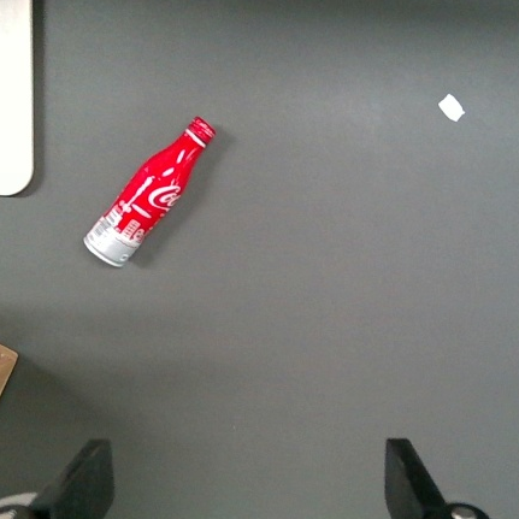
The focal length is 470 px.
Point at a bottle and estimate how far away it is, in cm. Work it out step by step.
Pixel: (153, 190)
Edges: (99, 257), (207, 123)
Size in pixels = √((207 - 99)² + (257 - 123)²) = 172 px
Actual size ≈ 18.6 cm
Distance = focal length × actual size / size in pixels = 470 × 18.6 / 172 = 50.8 cm
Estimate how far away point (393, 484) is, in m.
0.129
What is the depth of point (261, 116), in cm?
52.5
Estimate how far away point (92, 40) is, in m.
0.503
